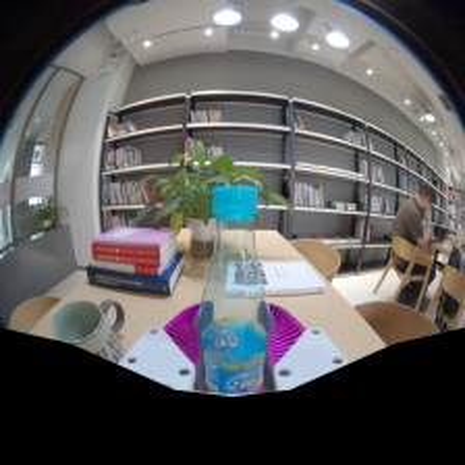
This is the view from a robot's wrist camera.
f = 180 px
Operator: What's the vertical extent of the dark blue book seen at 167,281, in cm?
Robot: 5 cm
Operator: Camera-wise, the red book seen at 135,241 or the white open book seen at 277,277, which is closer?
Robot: the red book
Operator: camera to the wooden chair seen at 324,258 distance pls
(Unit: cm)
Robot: 81 cm
